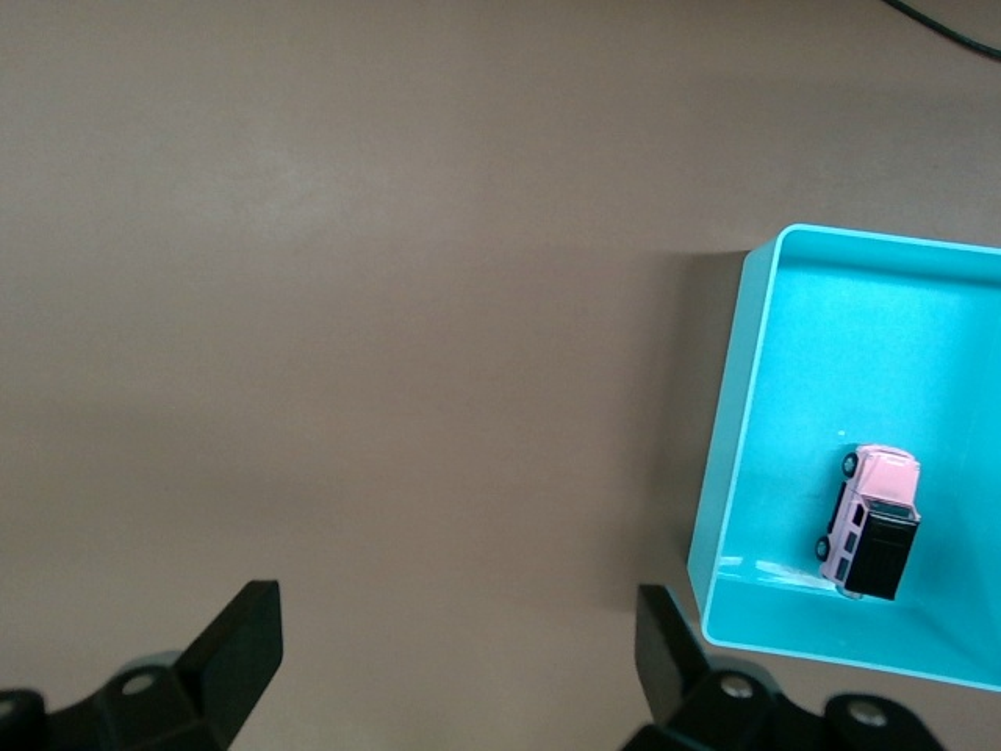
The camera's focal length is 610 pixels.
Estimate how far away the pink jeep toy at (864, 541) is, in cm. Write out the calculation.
Physical span ≈ 13.2 cm
Edges: (847, 595), (895, 448)
Apparent span = √((895 - 847)² + (595 - 448)²) = 155 px
Distance from the camera = focal length · physical span / apparent span = 610 · 13.2 / 155 = 51.9 cm
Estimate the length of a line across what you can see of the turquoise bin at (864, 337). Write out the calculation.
Physical span ≈ 31.8 cm
Edges: (839, 662), (894, 236)
Apparent span = √((894 - 839)² + (662 - 236)²) = 430 px
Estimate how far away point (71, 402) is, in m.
0.584
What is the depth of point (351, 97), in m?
0.528
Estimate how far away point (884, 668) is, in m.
0.450
